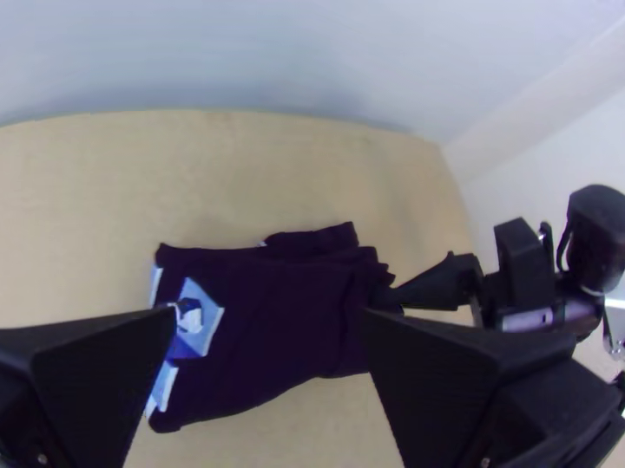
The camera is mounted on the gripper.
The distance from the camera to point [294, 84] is 0.48 m.
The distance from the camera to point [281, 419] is 0.32 m.
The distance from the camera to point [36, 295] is 0.22 m.
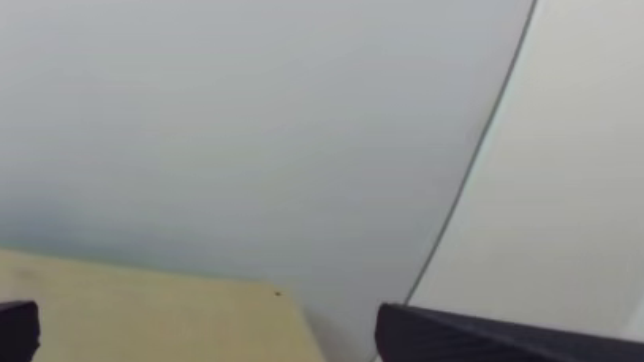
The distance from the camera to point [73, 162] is 0.56 m.
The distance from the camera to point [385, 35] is 0.66 m.
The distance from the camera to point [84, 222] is 0.60 m.
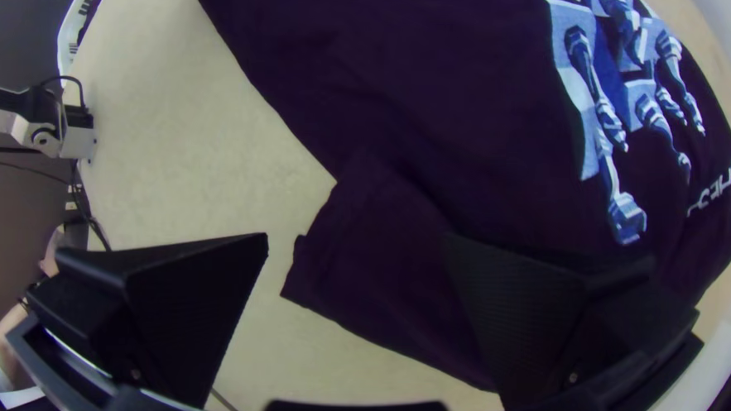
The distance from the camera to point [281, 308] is 0.22 m.
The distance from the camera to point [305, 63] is 0.18 m.
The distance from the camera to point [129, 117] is 0.24 m.
